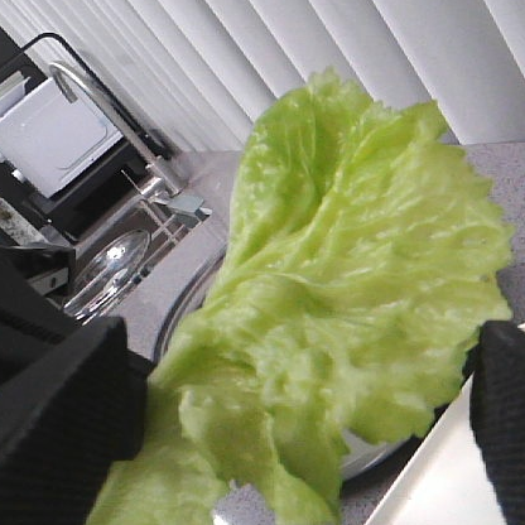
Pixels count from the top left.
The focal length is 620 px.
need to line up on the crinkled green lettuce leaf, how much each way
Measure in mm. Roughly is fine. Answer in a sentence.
Before approaching the crinkled green lettuce leaf, the arm must first move 10 millimeters to the right and 3 millimeters up.
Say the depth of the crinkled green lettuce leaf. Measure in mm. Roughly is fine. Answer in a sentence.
The camera's distance to the crinkled green lettuce leaf comes out to 138 millimeters.
